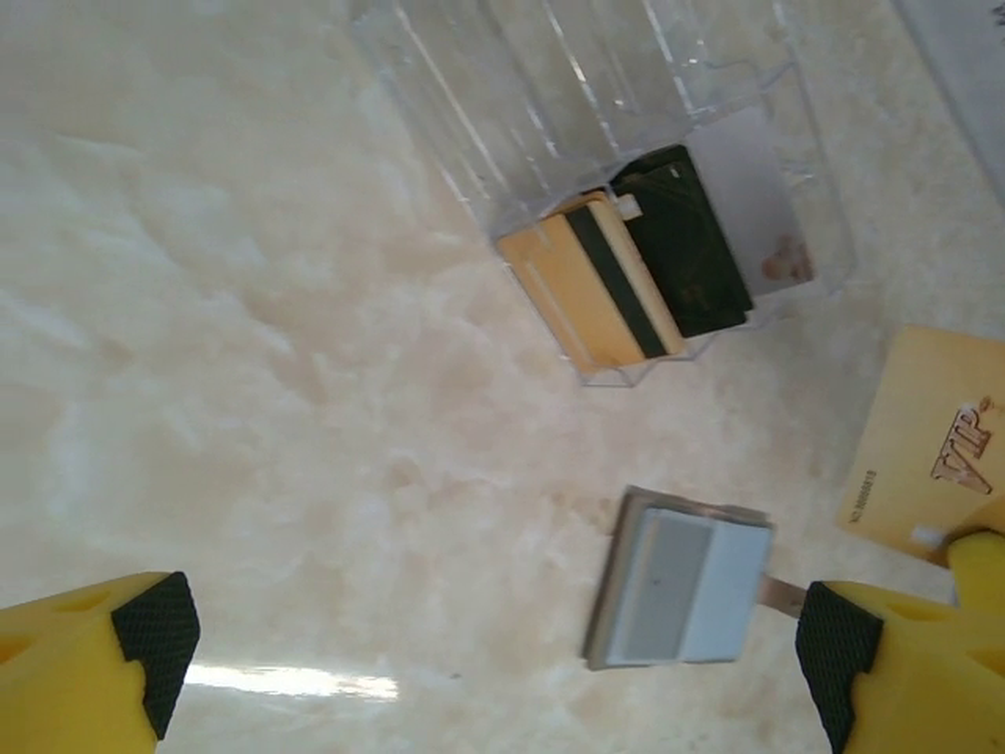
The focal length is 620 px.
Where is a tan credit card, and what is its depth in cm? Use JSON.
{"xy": [927, 478], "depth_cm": 20.1}
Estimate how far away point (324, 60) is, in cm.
23.2
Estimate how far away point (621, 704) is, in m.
0.382
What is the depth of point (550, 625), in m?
0.338
